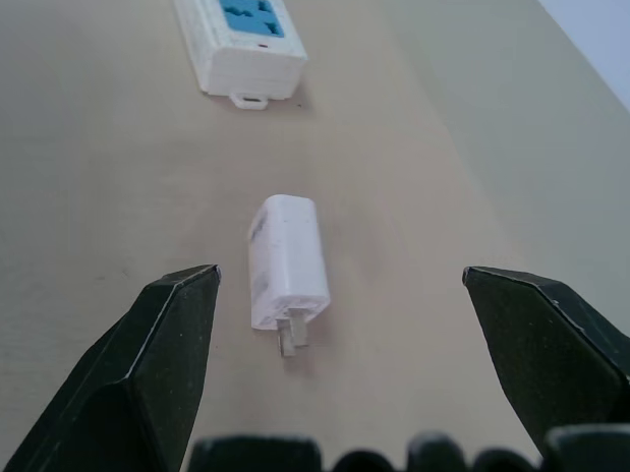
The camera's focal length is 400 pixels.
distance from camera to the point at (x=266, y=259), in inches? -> 6.2 in.
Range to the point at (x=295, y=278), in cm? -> 14.8 cm.
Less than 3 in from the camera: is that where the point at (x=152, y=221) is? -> Nope.
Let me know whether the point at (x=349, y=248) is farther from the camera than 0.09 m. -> Yep.
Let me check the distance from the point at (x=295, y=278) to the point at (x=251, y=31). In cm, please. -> 14.2 cm.
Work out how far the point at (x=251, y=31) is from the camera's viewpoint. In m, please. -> 0.212 m.
